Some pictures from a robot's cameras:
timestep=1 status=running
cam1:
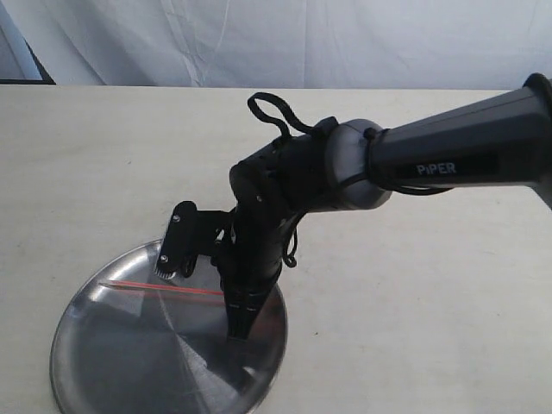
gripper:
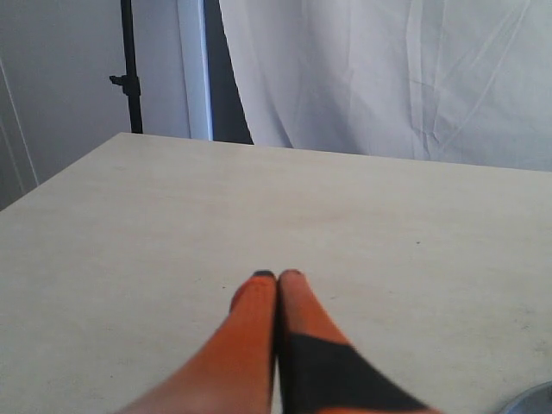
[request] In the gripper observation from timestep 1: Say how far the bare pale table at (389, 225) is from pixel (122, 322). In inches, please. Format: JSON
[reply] {"answer_in": 12}
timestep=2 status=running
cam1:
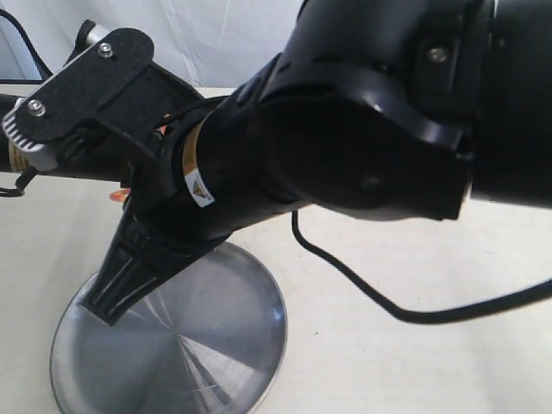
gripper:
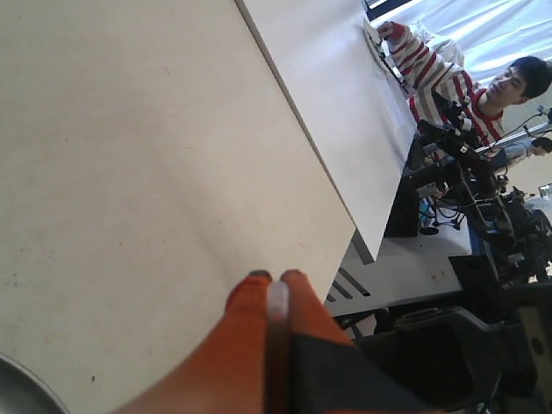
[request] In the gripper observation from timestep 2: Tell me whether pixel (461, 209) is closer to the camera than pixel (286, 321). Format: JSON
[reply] {"answer": false}
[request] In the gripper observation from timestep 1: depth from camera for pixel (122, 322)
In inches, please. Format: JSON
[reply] {"answer_in": 14}
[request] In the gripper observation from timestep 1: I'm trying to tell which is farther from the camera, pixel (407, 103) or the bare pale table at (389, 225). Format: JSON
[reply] {"answer": "pixel (407, 103)"}
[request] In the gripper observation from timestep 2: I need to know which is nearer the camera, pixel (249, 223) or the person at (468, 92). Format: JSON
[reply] {"answer": "pixel (249, 223)"}
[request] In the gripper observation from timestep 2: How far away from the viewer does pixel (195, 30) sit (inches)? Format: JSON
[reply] {"answer_in": 24}
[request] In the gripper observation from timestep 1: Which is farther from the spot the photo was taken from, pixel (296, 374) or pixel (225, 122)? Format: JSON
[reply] {"answer": "pixel (225, 122)"}
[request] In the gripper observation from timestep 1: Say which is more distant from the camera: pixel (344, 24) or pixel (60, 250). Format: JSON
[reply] {"answer": "pixel (344, 24)"}
